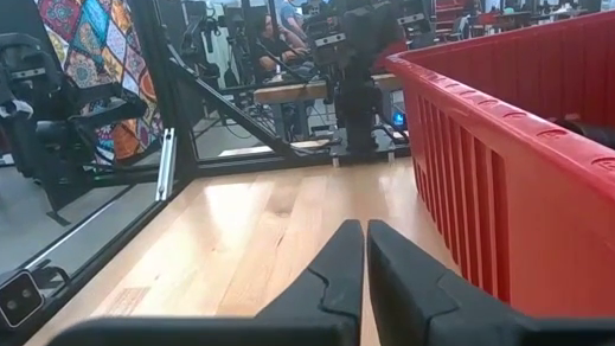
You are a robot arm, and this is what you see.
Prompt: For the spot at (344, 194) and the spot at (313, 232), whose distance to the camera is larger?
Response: the spot at (344, 194)

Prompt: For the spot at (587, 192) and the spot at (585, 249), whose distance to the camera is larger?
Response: the spot at (585, 249)

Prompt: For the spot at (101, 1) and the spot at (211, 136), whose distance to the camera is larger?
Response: the spot at (101, 1)

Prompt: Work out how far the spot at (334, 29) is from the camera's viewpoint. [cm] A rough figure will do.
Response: ~57 centimetres

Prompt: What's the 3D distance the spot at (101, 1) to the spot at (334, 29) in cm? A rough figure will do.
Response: ~371 centimetres

